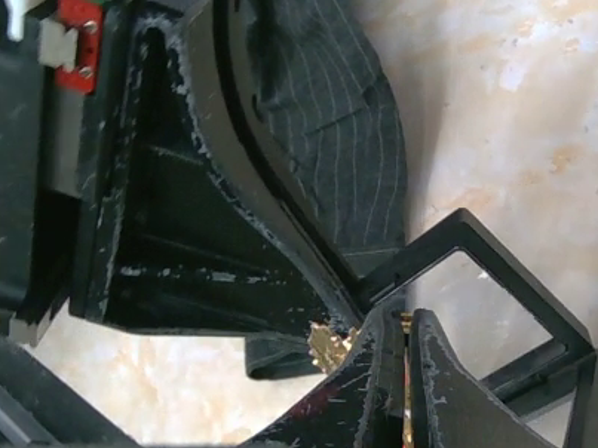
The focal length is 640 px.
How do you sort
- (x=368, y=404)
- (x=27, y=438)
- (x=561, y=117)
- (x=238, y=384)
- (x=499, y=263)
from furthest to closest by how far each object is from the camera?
1. (x=27, y=438)
2. (x=238, y=384)
3. (x=561, y=117)
4. (x=499, y=263)
5. (x=368, y=404)

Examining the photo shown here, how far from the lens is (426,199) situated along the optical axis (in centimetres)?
30.3

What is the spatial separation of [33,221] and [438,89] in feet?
0.721

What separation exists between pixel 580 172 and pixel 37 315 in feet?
0.665

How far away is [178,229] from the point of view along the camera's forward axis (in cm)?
19.2

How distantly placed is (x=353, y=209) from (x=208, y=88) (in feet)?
0.567

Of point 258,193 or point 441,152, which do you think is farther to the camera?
point 441,152

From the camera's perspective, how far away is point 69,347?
0.464 m

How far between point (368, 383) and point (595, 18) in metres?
0.248

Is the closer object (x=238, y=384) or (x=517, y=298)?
(x=517, y=298)

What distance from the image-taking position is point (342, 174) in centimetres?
34.4

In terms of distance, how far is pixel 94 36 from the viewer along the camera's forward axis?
13.7 cm

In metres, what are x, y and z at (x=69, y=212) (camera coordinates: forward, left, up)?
(0.178, 0.057, 0.003)

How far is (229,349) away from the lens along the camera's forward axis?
0.358m

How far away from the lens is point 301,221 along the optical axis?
201 mm

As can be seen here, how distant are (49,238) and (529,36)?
23.2cm

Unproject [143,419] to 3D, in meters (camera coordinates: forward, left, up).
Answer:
(0.385, 0.086, -0.111)

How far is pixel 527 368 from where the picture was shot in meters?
0.206

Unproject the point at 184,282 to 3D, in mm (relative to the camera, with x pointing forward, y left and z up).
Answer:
(200, 33, -18)

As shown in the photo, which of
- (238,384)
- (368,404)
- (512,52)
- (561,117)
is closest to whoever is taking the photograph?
(368,404)

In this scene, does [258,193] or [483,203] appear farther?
[483,203]

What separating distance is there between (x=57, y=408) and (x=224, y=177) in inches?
13.55

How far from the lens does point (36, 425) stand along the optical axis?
1.514 feet
